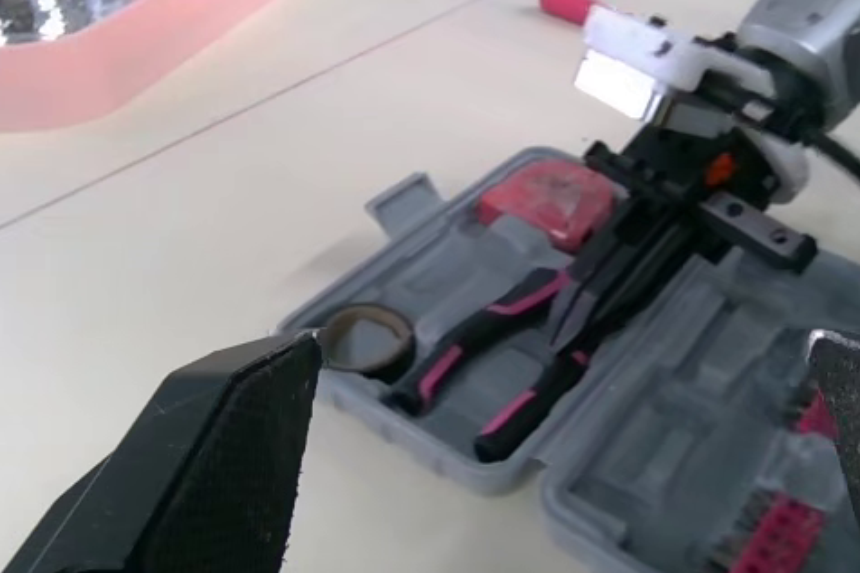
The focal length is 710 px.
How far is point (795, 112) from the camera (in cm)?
26.7
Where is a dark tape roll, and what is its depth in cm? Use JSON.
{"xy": [385, 367], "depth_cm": 29.5}
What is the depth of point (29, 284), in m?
0.33
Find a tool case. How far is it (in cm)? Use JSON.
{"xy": [654, 452], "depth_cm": 27.0}
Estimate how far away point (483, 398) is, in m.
0.29
